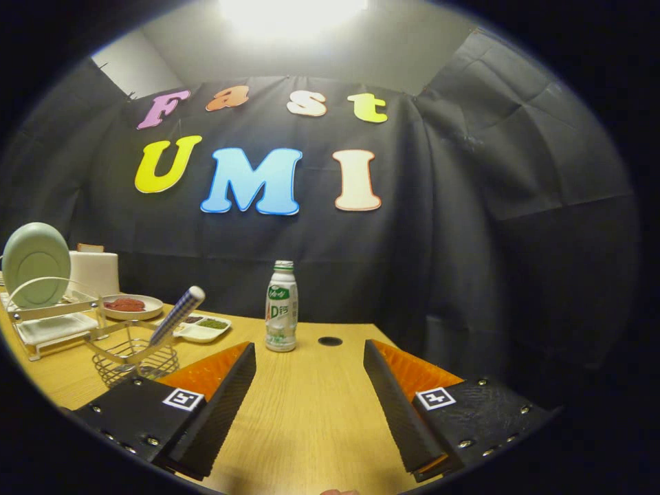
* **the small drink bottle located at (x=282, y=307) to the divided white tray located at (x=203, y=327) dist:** 8.3 inches
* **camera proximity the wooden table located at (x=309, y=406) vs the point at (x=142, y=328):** the wooden table located at (x=309, y=406)
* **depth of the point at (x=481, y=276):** 22.0 inches
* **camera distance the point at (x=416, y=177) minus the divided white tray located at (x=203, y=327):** 15.2 inches
